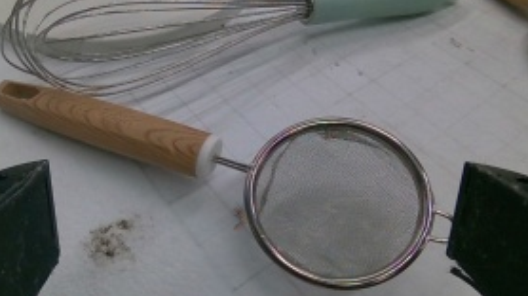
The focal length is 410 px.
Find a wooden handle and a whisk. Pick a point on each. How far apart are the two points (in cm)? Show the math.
Wooden handle: at (158, 141), depth: about 17.7 cm
Whisk: at (114, 27), depth: about 24.2 cm
Offset in the image plane: about 7.7 cm
Depth offset = 24.2 - 17.7 = 6.5 cm
Straight-line distance = sqrt(offset in the image plane^2 + depth offset^2) = sqrt(7.7^2 + 6.5^2) = 10.1 cm
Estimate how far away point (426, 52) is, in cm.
25.0
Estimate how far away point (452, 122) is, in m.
0.216
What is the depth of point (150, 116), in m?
0.183
